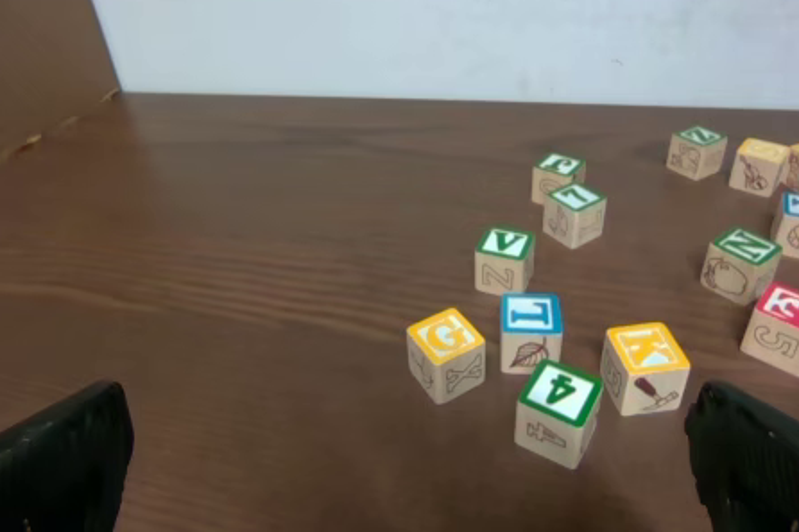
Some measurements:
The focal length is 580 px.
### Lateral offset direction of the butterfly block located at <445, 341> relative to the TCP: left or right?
Right

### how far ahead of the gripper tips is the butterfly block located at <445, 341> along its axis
About 6.3 inches

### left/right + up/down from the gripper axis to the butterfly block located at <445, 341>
0.8 inches right and 4.5 inches down

